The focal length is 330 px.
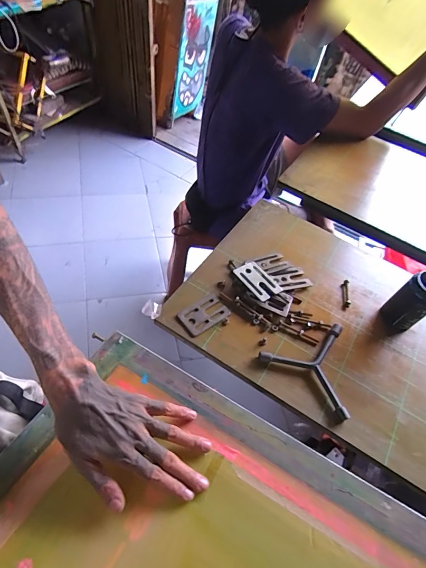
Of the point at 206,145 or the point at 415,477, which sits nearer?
the point at 415,477

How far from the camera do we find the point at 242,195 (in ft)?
3.87

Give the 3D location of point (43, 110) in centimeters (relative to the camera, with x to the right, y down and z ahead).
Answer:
(-98.7, -99.2, 198.8)

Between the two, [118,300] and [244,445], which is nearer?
[244,445]

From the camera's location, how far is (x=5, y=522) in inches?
12.62

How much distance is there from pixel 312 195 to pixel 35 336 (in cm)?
66.6

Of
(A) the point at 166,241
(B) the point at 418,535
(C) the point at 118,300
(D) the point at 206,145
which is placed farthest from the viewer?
(A) the point at 166,241

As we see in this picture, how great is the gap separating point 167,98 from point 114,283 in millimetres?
1340

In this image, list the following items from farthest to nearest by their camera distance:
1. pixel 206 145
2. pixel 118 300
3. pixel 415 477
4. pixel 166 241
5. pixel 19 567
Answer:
pixel 166 241
pixel 118 300
pixel 206 145
pixel 415 477
pixel 19 567

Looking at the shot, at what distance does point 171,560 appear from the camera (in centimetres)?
31.8

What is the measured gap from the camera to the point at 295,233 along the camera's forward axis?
70.5 centimetres

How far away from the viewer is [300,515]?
0.35 metres

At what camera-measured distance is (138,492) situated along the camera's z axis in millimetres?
353

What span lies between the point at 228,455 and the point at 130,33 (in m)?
2.27

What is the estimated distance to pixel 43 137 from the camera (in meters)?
1.99

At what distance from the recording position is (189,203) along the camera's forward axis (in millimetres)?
1332

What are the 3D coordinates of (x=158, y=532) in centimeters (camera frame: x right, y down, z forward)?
(-6.0, 27.0, 33.2)

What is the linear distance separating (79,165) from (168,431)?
205.0cm

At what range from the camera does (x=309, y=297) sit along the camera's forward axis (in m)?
0.60

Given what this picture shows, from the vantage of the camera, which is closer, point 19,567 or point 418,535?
point 19,567

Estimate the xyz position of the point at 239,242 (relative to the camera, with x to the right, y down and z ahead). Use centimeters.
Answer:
(5.2, -7.9, 66.4)

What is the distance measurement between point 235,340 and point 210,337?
4.0 cm

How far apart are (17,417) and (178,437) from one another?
0.742ft
